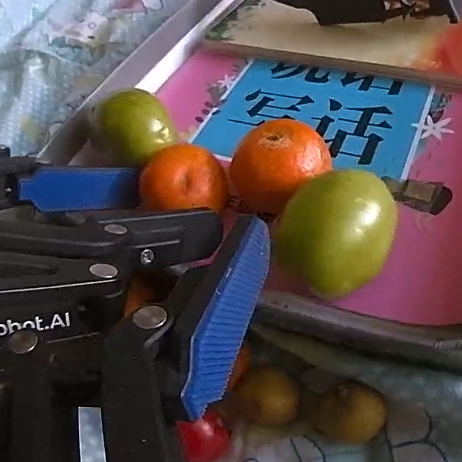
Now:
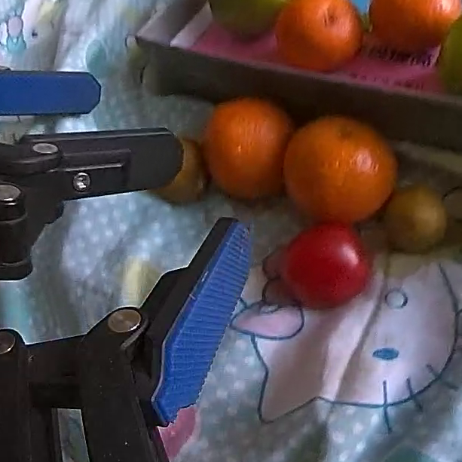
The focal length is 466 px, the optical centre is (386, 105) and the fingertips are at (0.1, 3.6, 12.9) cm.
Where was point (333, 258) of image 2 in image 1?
[190, 428]
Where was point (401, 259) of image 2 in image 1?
[257, 431]
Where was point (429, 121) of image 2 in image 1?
[272, 316]
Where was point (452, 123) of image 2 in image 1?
[287, 324]
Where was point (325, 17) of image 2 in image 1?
[181, 184]
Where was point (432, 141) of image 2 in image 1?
[281, 327]
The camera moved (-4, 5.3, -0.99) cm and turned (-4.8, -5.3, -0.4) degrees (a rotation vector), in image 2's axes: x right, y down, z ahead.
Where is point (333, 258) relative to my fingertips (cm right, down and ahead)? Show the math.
Same point in image 1: (190, 428)
Lens distortion: too large to triangulate
Depth: about 14.6 cm
Right of the camera: about -1.7 cm
Down from the camera: about 5.0 cm
From the fingertips = (right, down, depth) - fingertips = (-1.7, 5.0, 14.6) - (0.1, 3.6, 12.9) = (-1.8, 1.4, 1.7) cm
Between the fingers? maybe
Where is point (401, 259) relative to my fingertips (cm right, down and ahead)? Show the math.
Same point in image 1: (257, 431)
Lens distortion: too large to triangulate
Depth: about 15.6 cm
Right of the camera: about 0.5 cm
Down from the camera: about 5.4 cm
From the fingertips = (right, down, depth) - fingertips = (0.5, 5.4, 15.6) - (0.1, 3.6, 12.9) = (0.4, 1.8, 2.7) cm
Between the fingers? no
